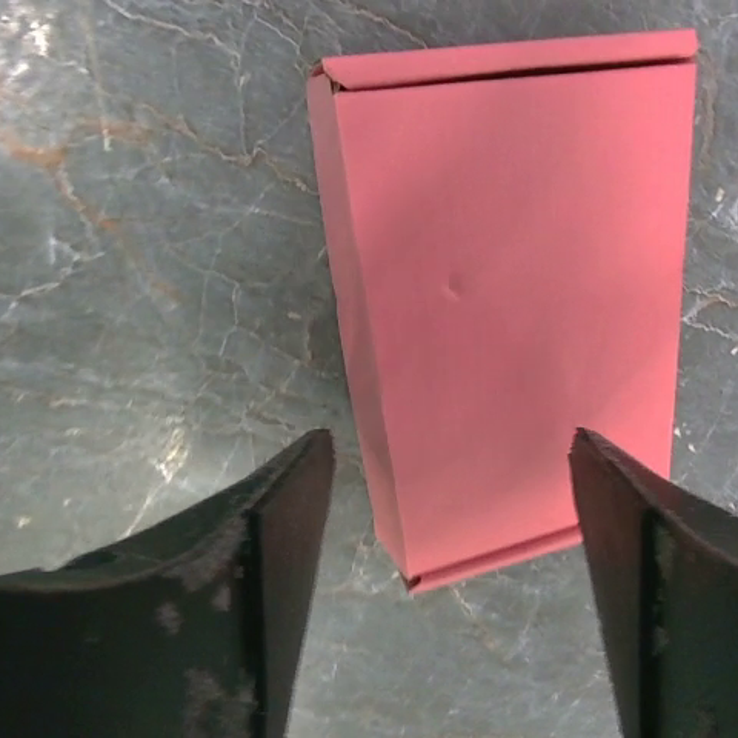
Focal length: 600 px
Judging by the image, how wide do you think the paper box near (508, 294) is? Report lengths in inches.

approximately 3.3in

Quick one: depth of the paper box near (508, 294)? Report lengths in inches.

approximately 5.3in

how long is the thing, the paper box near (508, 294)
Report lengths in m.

approximately 0.126m

